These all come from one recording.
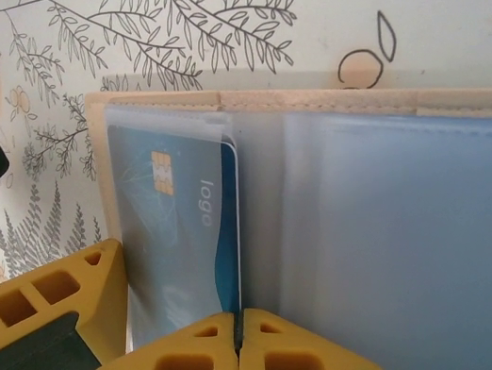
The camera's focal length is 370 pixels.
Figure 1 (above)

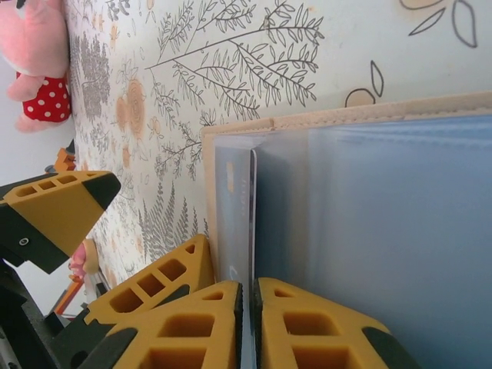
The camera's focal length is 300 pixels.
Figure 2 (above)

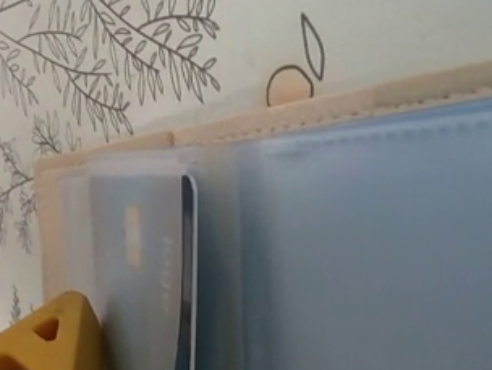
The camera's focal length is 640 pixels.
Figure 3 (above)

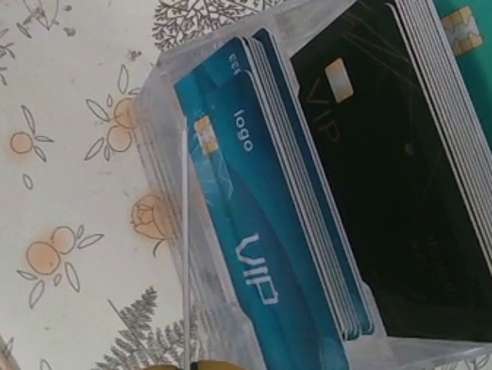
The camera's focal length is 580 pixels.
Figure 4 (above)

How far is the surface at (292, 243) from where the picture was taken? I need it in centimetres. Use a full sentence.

In camera coordinates, the surface at (292, 243) has a depth of 15.7 cm.

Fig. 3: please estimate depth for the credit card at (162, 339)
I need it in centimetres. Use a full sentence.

The estimated depth of the credit card at (162, 339) from the camera is 11.1 cm.

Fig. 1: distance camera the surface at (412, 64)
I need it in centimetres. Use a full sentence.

Along the camera's viewing axis, the surface at (412, 64) is 7.0 cm out.

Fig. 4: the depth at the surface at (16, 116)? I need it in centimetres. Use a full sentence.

From the lens, the surface at (16, 116) is about 20.7 cm away.

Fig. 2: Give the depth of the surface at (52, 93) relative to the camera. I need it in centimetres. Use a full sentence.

The estimated depth of the surface at (52, 93) from the camera is 46.5 cm.

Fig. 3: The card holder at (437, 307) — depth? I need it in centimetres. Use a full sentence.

From the lens, the card holder at (437, 307) is about 8.1 cm away.

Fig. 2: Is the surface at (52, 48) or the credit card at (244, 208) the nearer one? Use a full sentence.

Checking the surface at (52, 48) against the credit card at (244, 208), the one with less depth is the credit card at (244, 208).

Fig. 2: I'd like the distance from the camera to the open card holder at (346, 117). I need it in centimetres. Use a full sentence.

The open card holder at (346, 117) sits 8.5 cm from the camera.

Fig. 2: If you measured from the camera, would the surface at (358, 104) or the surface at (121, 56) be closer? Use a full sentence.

Of the surface at (358, 104) and the surface at (121, 56), the shallower in depth is the surface at (358, 104).

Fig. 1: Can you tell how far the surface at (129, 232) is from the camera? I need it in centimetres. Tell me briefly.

The surface at (129, 232) sits 12.4 cm from the camera.

